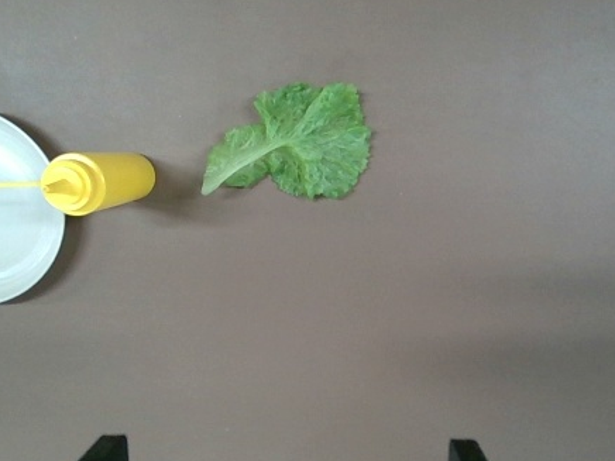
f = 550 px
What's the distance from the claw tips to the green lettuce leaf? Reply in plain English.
Distance from the claw tips to the green lettuce leaf is estimated at 39.8 centimeters.

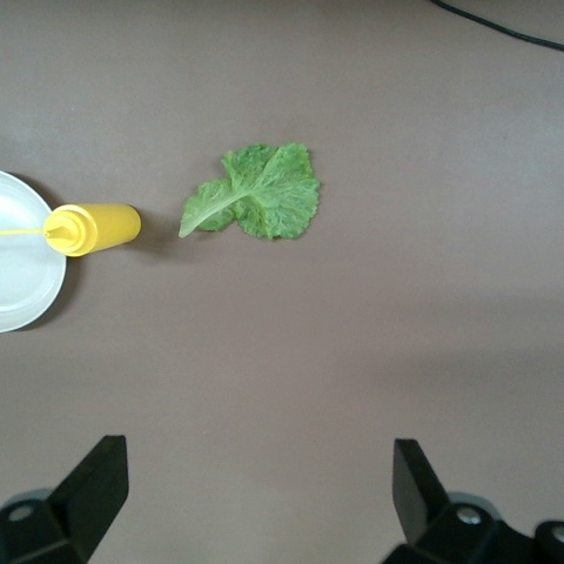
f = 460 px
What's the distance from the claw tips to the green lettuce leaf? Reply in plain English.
Distance from the claw tips to the green lettuce leaf is estimated at 39.8 centimeters.

